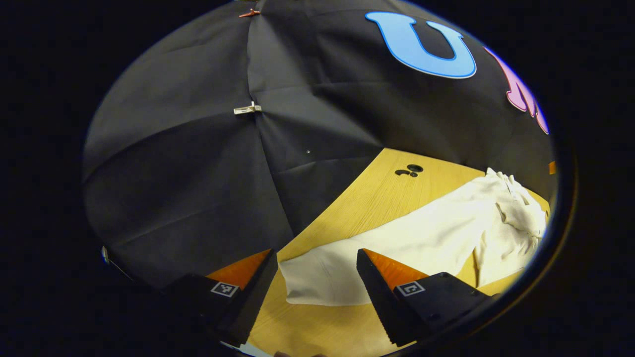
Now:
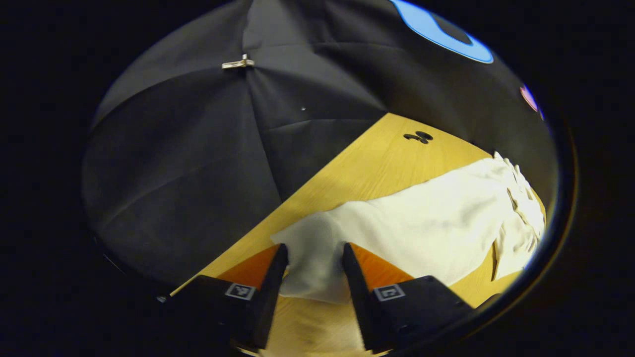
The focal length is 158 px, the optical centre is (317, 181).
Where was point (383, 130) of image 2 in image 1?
[379, 166]
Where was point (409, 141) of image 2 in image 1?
[400, 177]
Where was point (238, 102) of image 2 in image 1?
[251, 148]
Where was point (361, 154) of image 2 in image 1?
[356, 195]
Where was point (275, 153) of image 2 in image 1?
[285, 191]
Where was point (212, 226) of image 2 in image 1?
[229, 255]
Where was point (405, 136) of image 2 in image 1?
[396, 172]
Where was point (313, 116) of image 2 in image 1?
[318, 158]
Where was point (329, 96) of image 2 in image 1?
[330, 139]
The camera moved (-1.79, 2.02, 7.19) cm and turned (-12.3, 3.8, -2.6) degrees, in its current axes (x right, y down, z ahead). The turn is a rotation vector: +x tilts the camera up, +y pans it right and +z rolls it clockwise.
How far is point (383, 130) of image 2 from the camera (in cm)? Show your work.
In image 1: (379, 166)
Lens distortion: too large to triangulate
Depth by eye ≈ 38.0 cm
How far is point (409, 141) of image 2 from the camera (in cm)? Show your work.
In image 1: (400, 177)
Lens distortion: too large to triangulate
Depth by eye ≈ 33.2 cm
